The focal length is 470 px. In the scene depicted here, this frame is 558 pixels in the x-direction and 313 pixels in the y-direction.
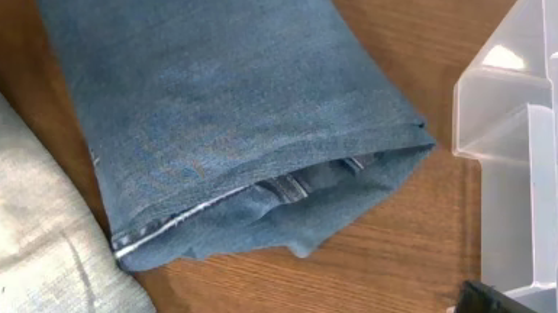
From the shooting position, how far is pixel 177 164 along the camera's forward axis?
0.838ft

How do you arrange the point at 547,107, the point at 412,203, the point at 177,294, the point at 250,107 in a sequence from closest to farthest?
the point at 547,107, the point at 250,107, the point at 177,294, the point at 412,203

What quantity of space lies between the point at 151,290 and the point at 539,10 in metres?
0.266

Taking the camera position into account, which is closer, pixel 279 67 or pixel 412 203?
pixel 279 67

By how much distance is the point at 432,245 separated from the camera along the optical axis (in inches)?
12.72

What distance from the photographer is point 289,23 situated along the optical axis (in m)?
0.300

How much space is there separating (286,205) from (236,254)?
0.047 m

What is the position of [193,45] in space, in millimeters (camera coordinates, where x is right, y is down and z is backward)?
(-53, -68, -284)

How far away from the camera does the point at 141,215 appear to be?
25.2 centimetres

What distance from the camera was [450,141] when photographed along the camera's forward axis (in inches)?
13.77

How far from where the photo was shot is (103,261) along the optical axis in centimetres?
26.6

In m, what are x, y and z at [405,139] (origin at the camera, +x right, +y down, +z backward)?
(0.075, -0.010, -0.294)

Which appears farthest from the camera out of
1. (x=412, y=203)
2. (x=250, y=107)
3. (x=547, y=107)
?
(x=412, y=203)

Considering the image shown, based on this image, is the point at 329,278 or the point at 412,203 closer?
the point at 329,278

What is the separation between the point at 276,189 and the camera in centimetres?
28.6

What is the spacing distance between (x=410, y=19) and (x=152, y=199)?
0.252m

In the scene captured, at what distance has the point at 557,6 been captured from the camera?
226mm

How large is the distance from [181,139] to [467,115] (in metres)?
0.200

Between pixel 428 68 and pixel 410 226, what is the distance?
123 millimetres

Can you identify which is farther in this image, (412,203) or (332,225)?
(412,203)

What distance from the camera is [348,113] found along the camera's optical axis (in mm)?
282

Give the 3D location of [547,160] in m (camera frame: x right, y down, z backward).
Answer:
(0.114, 0.001, -0.215)
